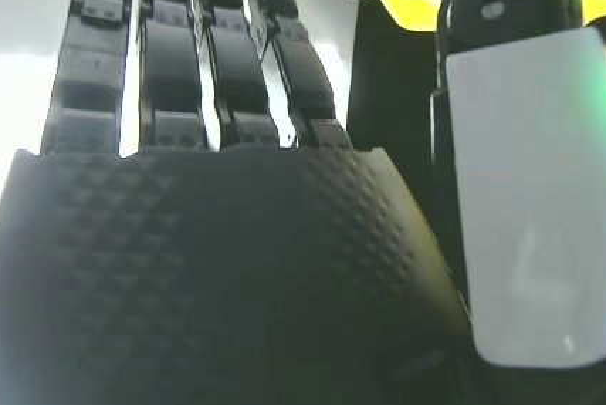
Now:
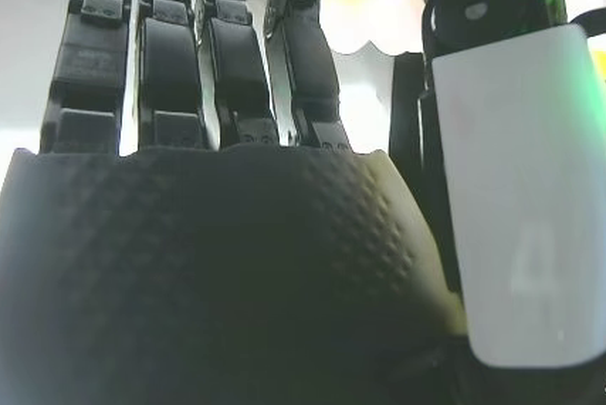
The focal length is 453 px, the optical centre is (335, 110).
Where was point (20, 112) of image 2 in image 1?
out of view
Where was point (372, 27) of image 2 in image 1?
out of view
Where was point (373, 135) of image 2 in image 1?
hidden
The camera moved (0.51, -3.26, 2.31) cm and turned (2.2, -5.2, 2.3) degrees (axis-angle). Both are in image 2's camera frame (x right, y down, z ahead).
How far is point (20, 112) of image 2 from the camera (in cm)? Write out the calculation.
Same point in image 1: out of view, so can't triangulate
Depth ≈ 31.9 cm
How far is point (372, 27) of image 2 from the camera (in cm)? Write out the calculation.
Same point in image 1: out of view, so can't triangulate
Depth ≈ 24.8 cm
